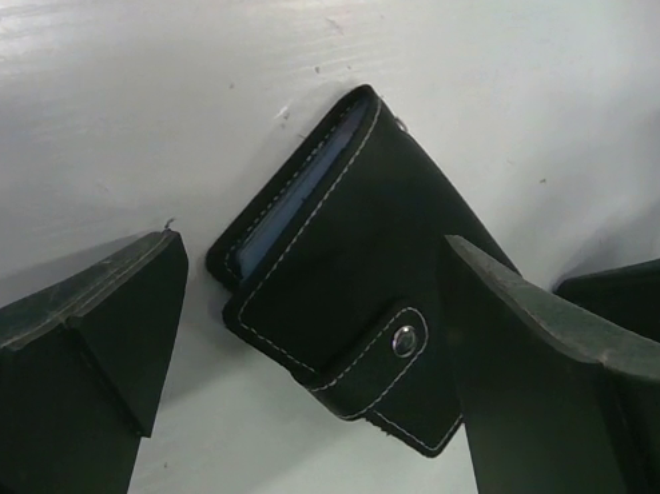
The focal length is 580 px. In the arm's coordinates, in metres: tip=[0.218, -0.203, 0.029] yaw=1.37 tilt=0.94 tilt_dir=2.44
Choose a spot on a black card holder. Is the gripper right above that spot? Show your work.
Black card holder: pixel (321, 259)
Where the gripper would land: (294, 239)
Gap right in the image ~ 0.008 m
Gap up in the image ~ -0.006 m
Image right, in the arm's axes = (cos(yaw), sin(yaw)) = (cos(1.37), sin(1.37)) = (0.199, 0.980)
Image up, in the arm's axes = (-sin(yaw), cos(yaw)) = (-0.980, 0.199)
Move = gap right * image right + gap up * image up = 0.008 * (0.199, 0.980) + (-0.006) * (-0.980, 0.199) = (0.007, 0.007) m
Goal = tip + move = (0.218, -0.203) + (0.007, 0.007) = (0.225, -0.196) m
Distance to move = sqrt(0.007**2 + 0.007**2) = 0.010 m
Lined up (within 0.02 m)? 0.010 < 0.02, so yes
